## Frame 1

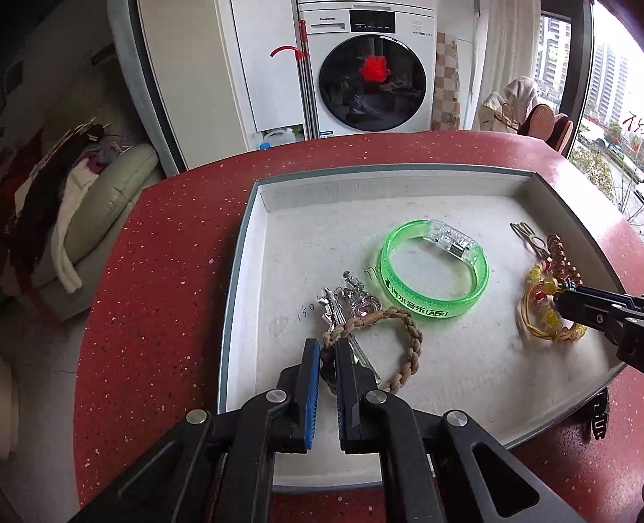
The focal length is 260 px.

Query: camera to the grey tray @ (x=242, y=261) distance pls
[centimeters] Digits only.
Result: 15.1
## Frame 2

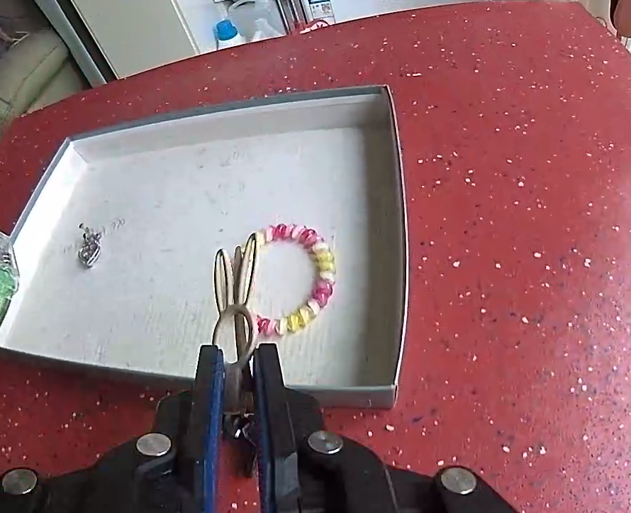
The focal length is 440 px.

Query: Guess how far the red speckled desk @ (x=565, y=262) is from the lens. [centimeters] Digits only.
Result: 22.7
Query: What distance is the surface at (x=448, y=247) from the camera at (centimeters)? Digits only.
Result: 24.9
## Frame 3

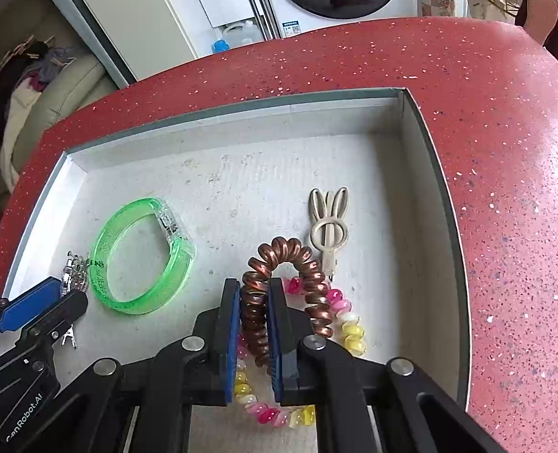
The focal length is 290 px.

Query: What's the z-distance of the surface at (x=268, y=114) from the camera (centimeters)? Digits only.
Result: 17.1
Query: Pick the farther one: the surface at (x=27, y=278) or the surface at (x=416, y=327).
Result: surface at (x=27, y=278)
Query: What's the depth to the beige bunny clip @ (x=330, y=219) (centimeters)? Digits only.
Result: 14.8
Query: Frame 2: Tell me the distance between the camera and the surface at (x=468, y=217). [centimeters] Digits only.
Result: 25.8
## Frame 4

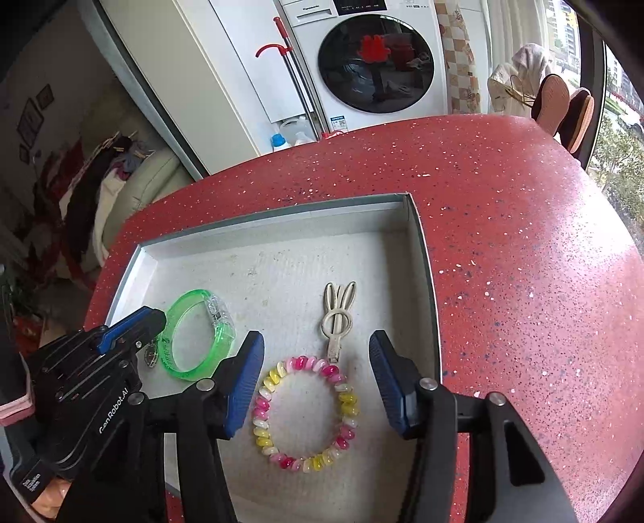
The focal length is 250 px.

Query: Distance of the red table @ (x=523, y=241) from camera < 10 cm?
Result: no
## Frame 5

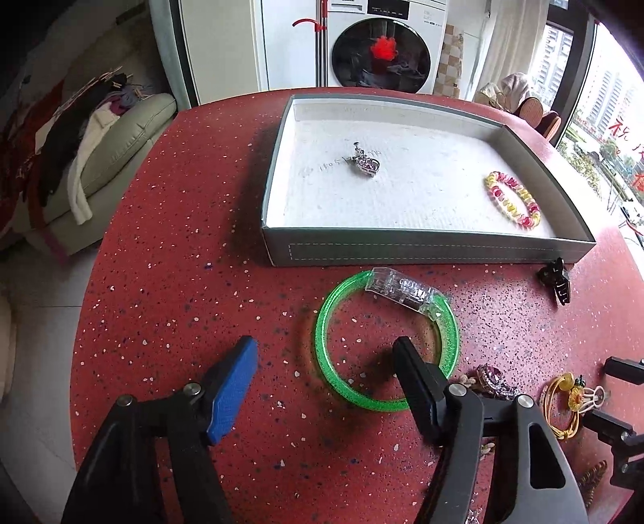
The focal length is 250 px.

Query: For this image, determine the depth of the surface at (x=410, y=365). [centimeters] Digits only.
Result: 9.1
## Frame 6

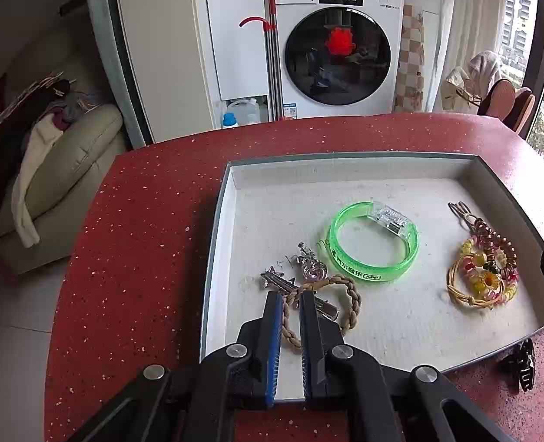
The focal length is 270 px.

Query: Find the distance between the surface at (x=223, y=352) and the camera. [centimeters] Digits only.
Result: 7.8
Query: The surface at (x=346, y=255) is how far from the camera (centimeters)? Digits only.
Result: 18.8
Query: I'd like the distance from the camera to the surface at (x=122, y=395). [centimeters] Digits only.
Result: 5.5
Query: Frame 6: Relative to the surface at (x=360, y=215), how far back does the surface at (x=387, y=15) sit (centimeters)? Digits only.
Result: 61.6
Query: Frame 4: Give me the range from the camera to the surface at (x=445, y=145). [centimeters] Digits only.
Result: 21.9
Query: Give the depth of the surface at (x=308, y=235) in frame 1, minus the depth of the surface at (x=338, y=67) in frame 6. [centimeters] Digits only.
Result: -84.3
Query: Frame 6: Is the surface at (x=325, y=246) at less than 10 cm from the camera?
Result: no
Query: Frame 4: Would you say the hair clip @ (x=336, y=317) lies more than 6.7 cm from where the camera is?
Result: yes
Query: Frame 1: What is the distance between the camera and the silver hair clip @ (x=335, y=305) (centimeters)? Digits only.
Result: 15.1
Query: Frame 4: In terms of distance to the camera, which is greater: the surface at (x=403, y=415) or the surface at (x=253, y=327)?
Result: surface at (x=253, y=327)
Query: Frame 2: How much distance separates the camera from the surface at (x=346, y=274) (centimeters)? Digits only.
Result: 24.9
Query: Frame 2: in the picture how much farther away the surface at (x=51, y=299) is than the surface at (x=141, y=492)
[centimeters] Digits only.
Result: 22.0
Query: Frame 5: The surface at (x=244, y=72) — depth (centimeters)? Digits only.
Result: 65.1
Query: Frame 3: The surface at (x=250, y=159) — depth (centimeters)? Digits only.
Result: 18.5
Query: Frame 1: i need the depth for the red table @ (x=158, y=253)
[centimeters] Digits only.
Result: 21.7
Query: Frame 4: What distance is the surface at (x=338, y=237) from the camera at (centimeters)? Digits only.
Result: 19.0
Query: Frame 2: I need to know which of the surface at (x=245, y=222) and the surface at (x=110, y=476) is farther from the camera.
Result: surface at (x=245, y=222)
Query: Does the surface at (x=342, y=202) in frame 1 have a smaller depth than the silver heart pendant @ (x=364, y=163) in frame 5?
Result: no
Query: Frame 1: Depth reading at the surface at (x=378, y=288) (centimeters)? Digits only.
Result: 16.0
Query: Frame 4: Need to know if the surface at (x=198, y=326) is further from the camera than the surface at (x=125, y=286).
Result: no
